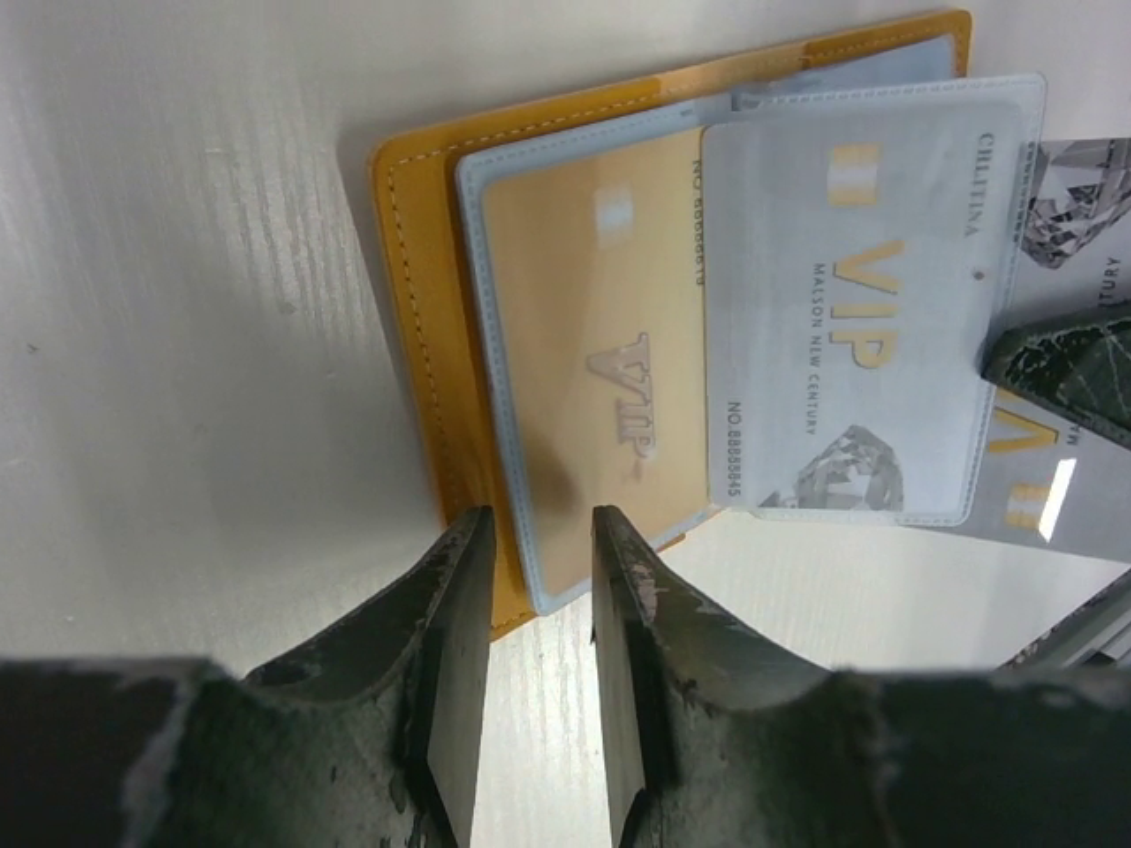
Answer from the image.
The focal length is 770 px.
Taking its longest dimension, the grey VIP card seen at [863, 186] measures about 90 mm.
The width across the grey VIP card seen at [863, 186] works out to 55 mm.
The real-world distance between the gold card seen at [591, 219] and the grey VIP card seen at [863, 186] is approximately 52 mm.
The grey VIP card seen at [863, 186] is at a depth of 141 mm.
